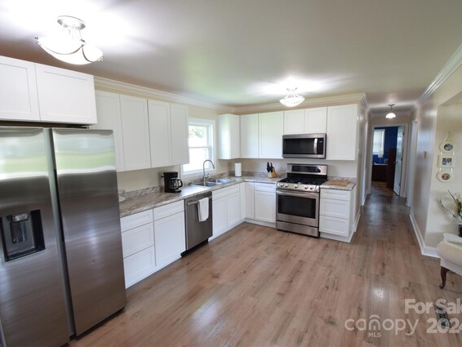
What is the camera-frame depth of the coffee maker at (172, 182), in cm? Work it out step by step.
Opposite edges: (172, 171), (172, 193)
Real size parallel to the image plane: about 32.7 cm
Size in pixels = 193 - 171 = 22 px
Focal length: about 230 px
Distance from the camera = focal length * real size / size in pixels = 230 * 32.7 / 22 = 341.9 cm
